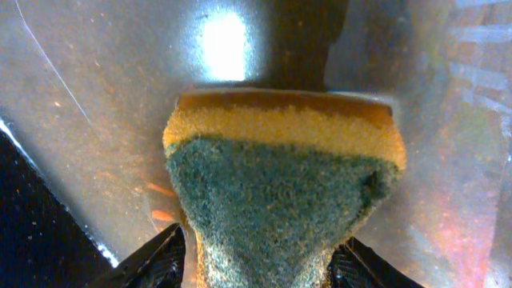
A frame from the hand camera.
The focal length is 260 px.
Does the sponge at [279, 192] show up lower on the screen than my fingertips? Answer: no
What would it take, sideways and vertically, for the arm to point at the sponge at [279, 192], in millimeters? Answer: right by 7 millimeters, up by 35 millimeters
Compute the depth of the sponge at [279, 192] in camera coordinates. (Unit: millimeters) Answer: 62 millimeters
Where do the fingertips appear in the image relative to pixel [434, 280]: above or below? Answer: above
